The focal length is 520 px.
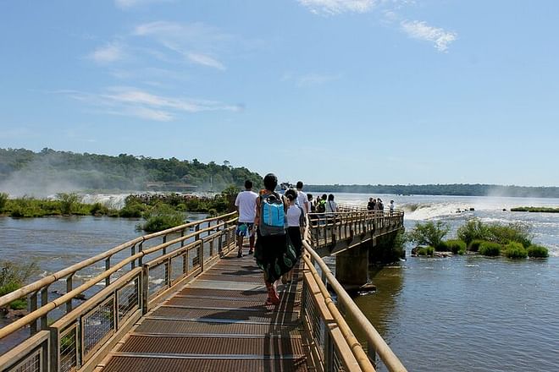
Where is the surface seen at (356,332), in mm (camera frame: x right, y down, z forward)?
(2227, 4270, 15031)

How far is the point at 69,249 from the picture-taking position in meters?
34.4

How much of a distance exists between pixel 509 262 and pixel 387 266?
33.2 ft

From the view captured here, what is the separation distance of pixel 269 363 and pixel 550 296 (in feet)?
80.8

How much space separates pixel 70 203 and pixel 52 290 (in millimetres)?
55889

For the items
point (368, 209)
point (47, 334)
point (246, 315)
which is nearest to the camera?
point (47, 334)

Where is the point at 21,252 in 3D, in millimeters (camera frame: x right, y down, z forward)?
(-16061, 4141, 32219)

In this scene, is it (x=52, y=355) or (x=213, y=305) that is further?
(x=213, y=305)

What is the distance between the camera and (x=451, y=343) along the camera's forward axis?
17688 millimetres

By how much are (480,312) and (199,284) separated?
16.3 metres

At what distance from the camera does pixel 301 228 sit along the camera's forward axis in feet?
36.1

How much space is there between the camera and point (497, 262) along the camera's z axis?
37781mm

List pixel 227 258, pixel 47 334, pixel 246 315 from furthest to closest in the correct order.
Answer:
pixel 227 258 > pixel 246 315 > pixel 47 334

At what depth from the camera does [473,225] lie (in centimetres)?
4703

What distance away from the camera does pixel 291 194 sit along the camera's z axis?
10.7 m

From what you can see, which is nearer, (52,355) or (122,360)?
(52,355)

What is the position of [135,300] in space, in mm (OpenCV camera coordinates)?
(-1983, 1585, 7145)

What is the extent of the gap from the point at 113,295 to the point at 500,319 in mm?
19228

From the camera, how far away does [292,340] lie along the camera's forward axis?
6.33 meters

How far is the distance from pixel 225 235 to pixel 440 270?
21.4 metres

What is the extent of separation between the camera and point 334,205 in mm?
22531

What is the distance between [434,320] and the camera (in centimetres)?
2081
